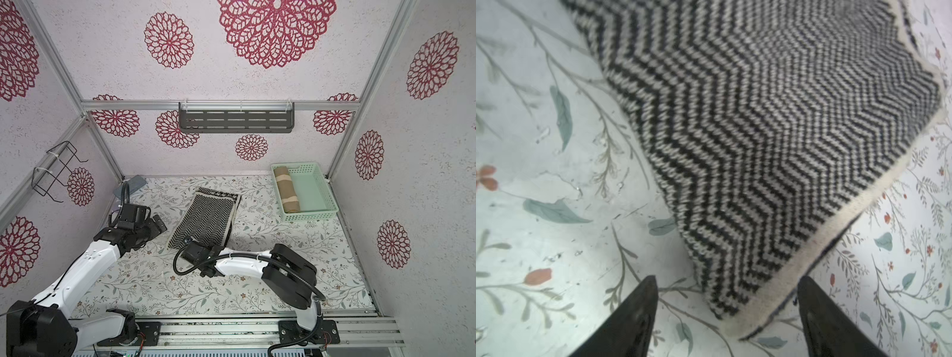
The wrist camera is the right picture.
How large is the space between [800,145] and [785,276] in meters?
0.10

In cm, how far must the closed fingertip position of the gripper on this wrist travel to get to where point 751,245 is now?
5.6

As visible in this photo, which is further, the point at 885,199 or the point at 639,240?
the point at 885,199

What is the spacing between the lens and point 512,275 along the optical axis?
0.363 ft

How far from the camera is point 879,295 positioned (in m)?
0.20

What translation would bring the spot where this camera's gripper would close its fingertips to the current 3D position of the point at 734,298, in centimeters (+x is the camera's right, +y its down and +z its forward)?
(0.7, 2.8, 4.3)

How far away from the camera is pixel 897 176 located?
23.0cm

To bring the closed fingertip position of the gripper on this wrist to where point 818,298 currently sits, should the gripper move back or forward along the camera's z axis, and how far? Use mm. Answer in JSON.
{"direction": "back", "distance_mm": 20}

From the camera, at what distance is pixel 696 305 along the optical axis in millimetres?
139

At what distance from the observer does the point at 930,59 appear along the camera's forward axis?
0.29 m

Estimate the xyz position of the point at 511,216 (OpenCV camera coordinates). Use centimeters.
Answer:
(-10.5, 1.8, 11.2)

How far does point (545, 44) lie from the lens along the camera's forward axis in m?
0.12

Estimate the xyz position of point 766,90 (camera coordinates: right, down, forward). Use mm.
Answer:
(43, -65, 155)

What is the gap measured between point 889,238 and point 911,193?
7.4 cm

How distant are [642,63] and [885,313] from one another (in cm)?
32.1

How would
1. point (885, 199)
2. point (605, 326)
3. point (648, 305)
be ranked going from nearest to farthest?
point (605, 326) → point (648, 305) → point (885, 199)

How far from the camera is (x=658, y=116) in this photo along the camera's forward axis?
136mm

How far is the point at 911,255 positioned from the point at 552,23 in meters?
0.40

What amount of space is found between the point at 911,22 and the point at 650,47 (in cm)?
39.0

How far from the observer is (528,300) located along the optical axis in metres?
0.11

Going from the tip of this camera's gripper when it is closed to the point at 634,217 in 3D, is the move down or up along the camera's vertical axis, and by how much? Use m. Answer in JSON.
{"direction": "up", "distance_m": 0.026}

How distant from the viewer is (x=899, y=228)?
225 mm

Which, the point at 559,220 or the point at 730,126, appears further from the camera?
the point at 730,126

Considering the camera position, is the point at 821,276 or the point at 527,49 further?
the point at 821,276

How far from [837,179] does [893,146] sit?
9.7 centimetres

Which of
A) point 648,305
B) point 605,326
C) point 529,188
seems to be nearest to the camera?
point 605,326

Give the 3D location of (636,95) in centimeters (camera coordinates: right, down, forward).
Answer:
(-5.0, -5.1, 13.4)
